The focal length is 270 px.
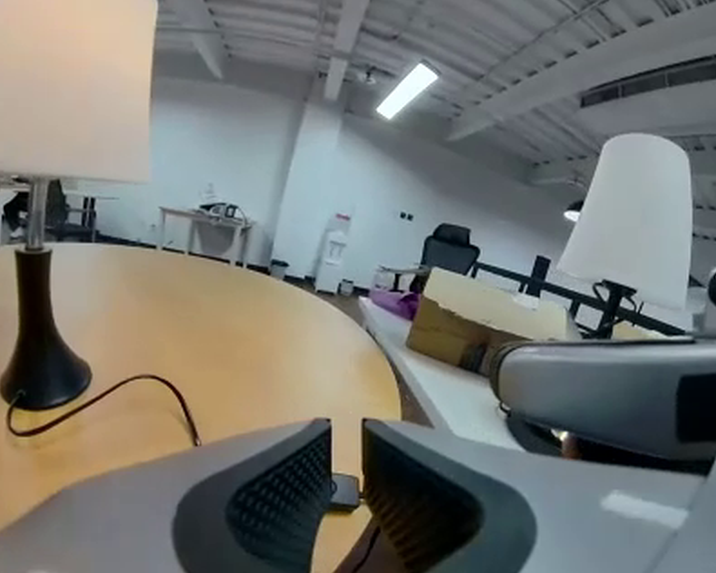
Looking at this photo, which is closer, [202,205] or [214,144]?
[202,205]

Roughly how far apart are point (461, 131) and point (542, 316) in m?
3.999

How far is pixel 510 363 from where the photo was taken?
0.091 meters

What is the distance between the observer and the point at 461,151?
4.005m

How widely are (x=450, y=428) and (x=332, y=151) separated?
390.0cm

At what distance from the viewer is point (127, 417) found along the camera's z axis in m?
0.185

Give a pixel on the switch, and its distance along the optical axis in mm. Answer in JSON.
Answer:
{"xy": [345, 492], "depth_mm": 183}

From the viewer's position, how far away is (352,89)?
3462 mm

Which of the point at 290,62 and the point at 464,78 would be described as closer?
the point at 464,78

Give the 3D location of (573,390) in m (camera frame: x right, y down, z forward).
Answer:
(0.071, 0.034, 0.073)

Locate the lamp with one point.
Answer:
(42,66)

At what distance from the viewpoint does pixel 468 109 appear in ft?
10.698

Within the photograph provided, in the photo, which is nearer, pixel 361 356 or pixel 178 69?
pixel 361 356

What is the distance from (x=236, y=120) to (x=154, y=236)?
2053mm

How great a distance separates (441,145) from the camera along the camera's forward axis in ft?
12.895

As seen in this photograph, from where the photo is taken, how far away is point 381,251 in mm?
4259

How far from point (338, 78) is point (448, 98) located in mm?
1522

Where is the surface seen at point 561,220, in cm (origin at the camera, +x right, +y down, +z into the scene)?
(403.7, -130.3, 464.8)

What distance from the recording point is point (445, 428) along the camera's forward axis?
29.9 cm
